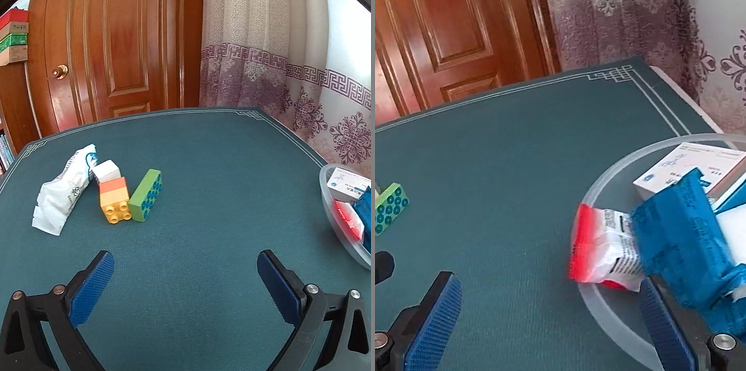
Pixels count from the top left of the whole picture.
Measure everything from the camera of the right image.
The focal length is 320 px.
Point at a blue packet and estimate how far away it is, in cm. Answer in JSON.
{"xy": [687, 235], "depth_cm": 14.9}
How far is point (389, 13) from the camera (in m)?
0.776
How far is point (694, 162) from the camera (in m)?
0.223
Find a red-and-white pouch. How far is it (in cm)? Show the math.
Location: (602, 246)
Endpoints: (571, 242), (636, 251)
Size in pixels = √((636 - 571)² + (251 - 242)²) = 66 px
True size ≈ 4.1 cm
Distance from the camera = focal length × true size / size in pixels = 320 × 4.1 / 66 = 19.9 cm
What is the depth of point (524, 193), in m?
0.322
